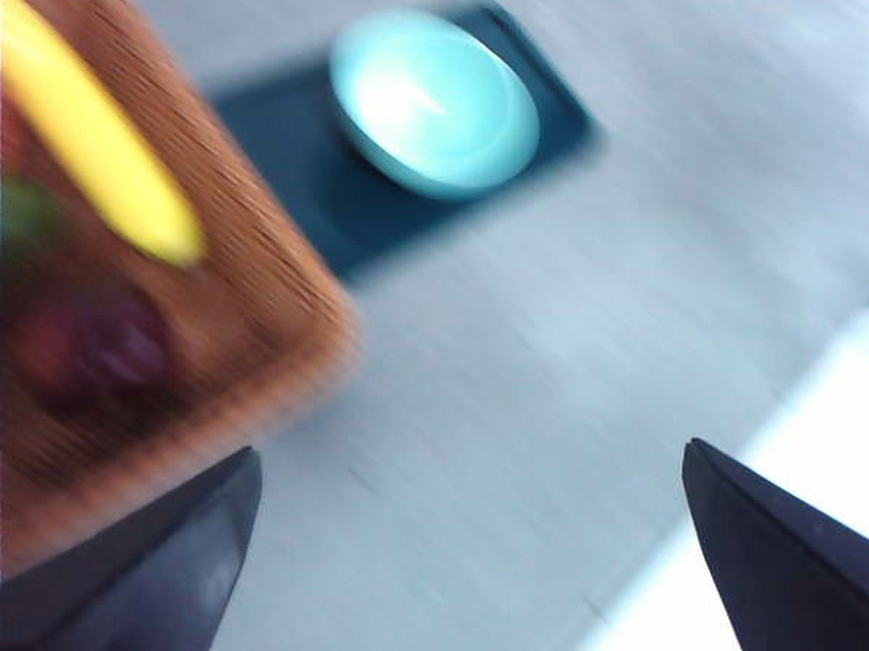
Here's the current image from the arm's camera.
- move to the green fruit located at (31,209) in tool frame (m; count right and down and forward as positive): (-0.22, 0.00, 0.21)
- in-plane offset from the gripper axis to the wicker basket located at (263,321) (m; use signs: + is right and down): (-0.12, 0.07)
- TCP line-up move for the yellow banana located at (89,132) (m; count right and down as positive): (-0.20, -0.03)
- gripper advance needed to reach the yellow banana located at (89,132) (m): 0.25
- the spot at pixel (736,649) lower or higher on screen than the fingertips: lower
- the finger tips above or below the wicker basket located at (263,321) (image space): below
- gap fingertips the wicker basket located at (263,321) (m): 0.27
